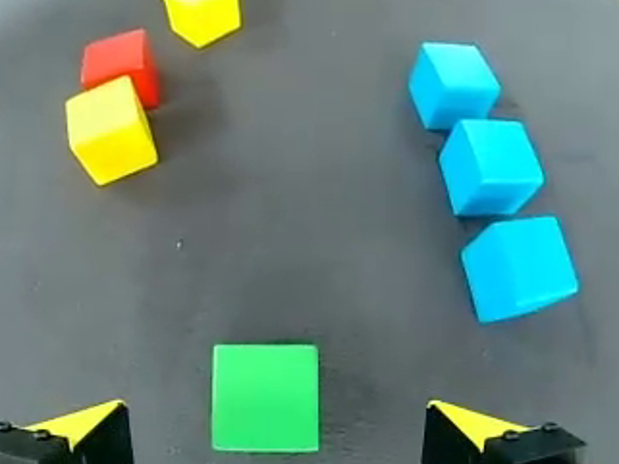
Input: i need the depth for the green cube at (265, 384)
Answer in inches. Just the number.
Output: 4.2
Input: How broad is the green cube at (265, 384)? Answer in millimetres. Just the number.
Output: 28
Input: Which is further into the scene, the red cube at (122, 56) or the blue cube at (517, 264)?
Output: red cube
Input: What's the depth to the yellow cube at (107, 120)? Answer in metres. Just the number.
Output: 0.141
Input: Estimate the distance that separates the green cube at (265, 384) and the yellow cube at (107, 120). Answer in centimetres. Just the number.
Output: 11.5
